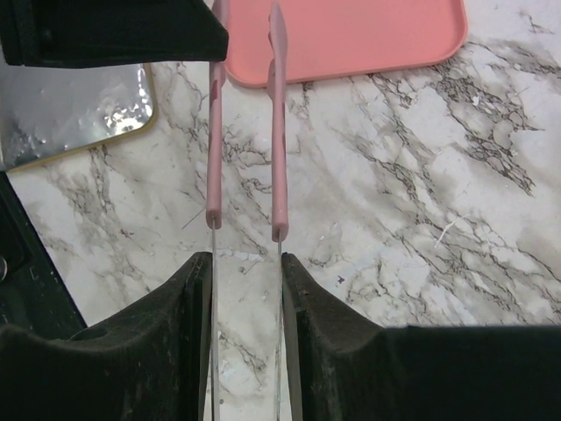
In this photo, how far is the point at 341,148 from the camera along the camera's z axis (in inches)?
13.53

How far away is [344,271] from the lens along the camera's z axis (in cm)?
32.3

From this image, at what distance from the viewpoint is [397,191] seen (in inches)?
13.02

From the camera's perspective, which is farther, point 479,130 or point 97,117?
point 97,117

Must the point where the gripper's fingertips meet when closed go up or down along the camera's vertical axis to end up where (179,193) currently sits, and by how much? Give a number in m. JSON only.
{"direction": "up", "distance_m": 0.036}

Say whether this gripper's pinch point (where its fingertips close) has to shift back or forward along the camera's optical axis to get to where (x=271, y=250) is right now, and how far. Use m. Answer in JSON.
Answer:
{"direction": "forward", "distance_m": 0.184}

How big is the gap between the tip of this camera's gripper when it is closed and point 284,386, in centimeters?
20.4

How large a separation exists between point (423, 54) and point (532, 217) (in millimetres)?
168

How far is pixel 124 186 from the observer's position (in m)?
0.359

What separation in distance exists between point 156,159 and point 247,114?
9.7cm

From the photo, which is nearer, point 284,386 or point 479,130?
point 284,386

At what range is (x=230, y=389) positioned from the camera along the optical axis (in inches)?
12.34

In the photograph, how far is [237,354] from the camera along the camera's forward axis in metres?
0.318

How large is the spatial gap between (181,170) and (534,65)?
32.7 cm

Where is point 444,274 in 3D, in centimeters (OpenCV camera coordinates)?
(13.3, 5.2, 31.4)

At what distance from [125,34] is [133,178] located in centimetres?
23.3

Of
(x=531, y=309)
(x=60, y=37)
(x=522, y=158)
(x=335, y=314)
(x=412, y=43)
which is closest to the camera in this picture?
(x=335, y=314)

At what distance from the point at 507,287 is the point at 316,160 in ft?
0.606

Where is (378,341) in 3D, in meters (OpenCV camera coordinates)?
(0.009, 0.012, 0.035)

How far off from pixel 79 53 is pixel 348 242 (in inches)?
9.72

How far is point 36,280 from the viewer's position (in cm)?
35.0

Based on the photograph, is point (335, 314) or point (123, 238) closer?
point (335, 314)

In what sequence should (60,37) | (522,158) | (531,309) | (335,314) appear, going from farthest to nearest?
(522,158) > (531,309) > (60,37) > (335,314)

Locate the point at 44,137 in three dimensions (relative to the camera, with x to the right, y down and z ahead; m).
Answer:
(-0.242, -0.075, 0.376)

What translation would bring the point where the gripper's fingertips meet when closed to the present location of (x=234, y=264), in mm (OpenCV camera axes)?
(-28, 28, 185)

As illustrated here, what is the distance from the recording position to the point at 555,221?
31.3 centimetres

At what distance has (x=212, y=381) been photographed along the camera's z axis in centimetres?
31.6
